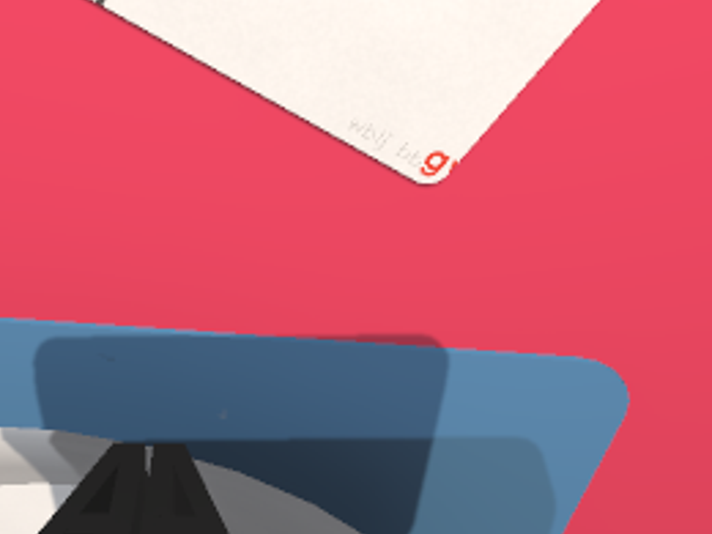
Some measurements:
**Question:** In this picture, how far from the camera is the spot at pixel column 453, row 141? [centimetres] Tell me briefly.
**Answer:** Close to 11.8 centimetres.

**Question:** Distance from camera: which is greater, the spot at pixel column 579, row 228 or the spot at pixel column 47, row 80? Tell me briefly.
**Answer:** The spot at pixel column 579, row 228, it's more distant.

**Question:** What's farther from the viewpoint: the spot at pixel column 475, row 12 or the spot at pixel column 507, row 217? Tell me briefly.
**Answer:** I think the spot at pixel column 507, row 217.

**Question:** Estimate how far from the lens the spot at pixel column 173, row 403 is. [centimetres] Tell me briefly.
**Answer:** About 14.8 centimetres.

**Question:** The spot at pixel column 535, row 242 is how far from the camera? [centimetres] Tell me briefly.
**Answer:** The camera is 13.1 centimetres from the spot at pixel column 535, row 242.

